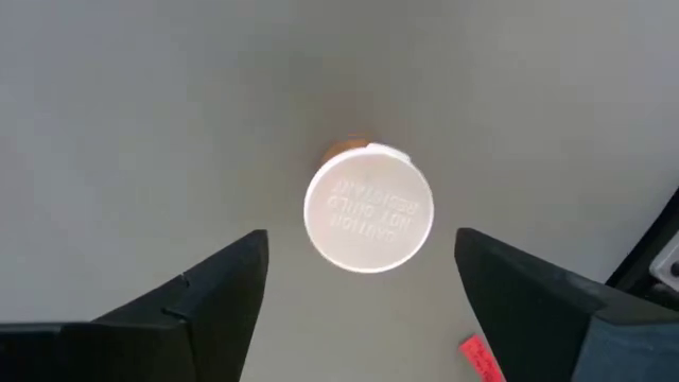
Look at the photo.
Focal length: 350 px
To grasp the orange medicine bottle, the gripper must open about 45 millimetres.
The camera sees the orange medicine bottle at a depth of 120 millimetres.
